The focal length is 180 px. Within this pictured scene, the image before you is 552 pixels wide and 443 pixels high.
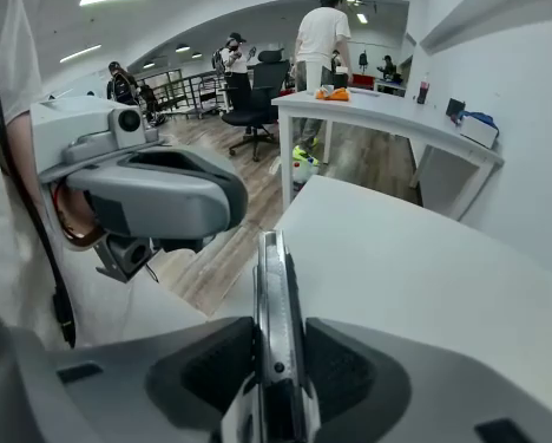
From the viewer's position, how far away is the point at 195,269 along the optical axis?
40.09 inches

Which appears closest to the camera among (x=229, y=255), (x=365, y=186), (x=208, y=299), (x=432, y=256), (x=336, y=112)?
(x=432, y=256)

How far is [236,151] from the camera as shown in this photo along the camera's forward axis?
6.892 ft

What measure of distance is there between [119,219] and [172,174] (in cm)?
3.5

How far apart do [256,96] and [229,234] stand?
4.774 feet

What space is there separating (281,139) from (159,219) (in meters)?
0.902

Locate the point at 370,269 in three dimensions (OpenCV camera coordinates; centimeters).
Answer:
(8.2, 4.1, 13.9)

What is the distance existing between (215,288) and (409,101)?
1.800 m

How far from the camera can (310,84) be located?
2.649ft

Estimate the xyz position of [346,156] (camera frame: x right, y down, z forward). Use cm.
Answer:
(81.8, -76.4, 195.3)

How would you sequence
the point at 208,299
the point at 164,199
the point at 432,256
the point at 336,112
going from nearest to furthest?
1. the point at 164,199
2. the point at 432,256
3. the point at 336,112
4. the point at 208,299

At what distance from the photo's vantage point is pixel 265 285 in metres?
0.109

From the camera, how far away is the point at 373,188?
59.80 inches

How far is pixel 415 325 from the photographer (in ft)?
0.337

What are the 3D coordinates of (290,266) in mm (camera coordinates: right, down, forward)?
(10, 30, 116)

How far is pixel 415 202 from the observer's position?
4.401 feet

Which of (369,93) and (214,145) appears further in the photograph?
(214,145)

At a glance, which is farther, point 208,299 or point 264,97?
point 264,97

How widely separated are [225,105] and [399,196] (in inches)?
135.97

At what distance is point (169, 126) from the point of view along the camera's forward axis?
3.319 m

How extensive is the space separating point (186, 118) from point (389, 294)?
477.0 cm

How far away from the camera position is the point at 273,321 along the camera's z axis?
0.317ft

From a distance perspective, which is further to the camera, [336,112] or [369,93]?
[369,93]
